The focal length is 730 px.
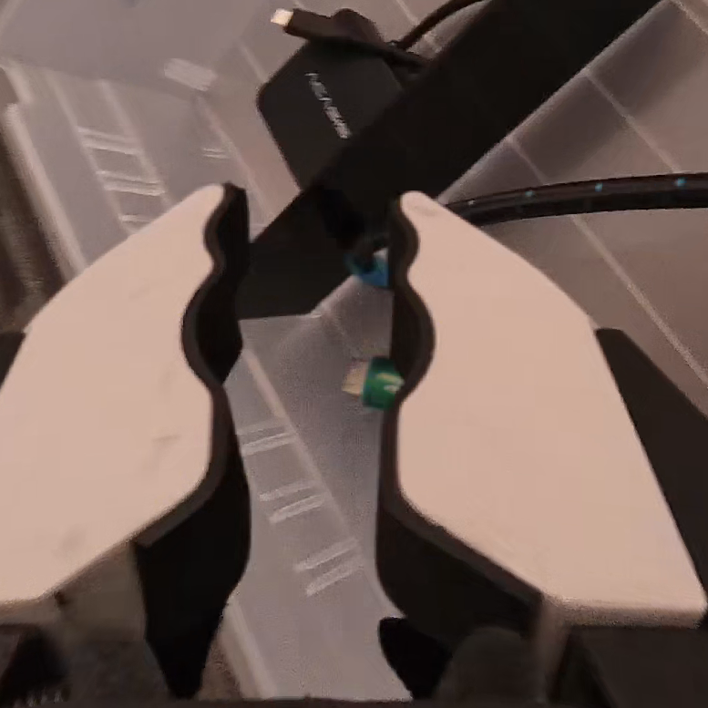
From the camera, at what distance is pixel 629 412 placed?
0.086m

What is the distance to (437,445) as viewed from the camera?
82 mm

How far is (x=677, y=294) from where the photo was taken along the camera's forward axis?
240mm

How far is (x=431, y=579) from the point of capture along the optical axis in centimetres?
7.7

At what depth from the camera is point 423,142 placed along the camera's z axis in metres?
0.229

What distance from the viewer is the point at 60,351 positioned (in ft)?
0.292

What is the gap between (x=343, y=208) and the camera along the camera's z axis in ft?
0.783

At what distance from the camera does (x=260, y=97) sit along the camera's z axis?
30.8 cm
